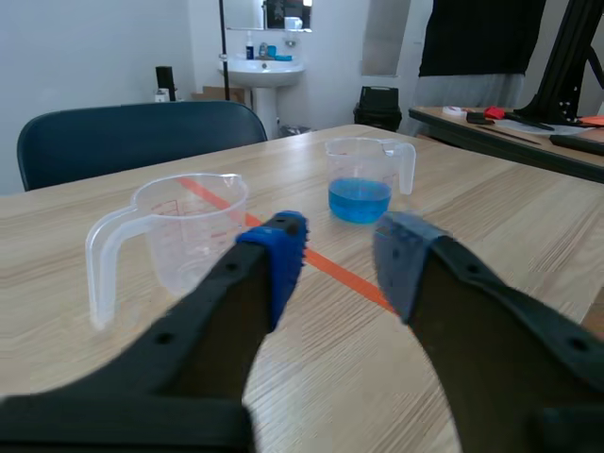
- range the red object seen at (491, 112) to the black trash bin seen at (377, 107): 139.9 cm
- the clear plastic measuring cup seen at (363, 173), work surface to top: 8.6 cm
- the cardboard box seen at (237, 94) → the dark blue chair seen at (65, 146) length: 218.1 cm
